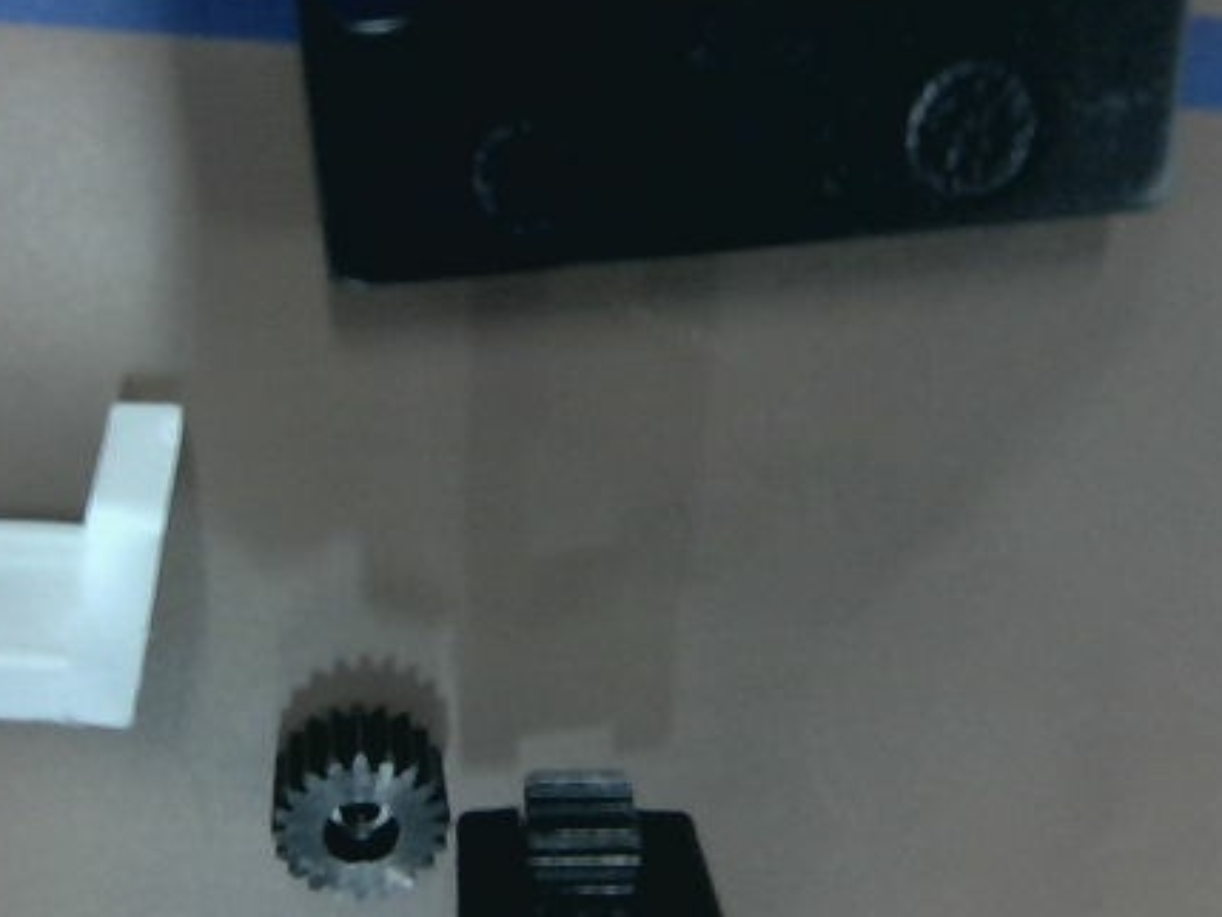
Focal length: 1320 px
In reality, the small black toothed bearing gear is 0.020m wide.
